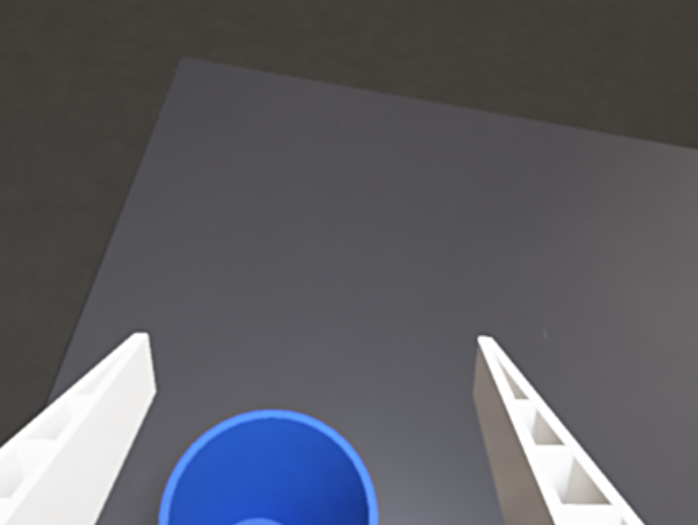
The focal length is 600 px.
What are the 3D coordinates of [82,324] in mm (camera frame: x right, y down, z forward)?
(-160, 37, 367)

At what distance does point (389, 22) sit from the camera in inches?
75.75

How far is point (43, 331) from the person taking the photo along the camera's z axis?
1.06 meters

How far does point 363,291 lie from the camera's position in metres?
0.42

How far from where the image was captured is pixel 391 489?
1.110 feet

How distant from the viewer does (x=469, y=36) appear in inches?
77.11

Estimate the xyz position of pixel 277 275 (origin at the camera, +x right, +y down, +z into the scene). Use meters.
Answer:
(-0.049, 0.009, 0.415)

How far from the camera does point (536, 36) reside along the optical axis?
6.696ft

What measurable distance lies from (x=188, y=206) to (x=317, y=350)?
0.15 m

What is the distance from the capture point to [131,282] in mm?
391

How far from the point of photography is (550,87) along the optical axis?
185.5 centimetres

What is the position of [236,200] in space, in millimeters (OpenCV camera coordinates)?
(-84, -46, 451)

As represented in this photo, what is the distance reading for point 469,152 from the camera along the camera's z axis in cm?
53.6
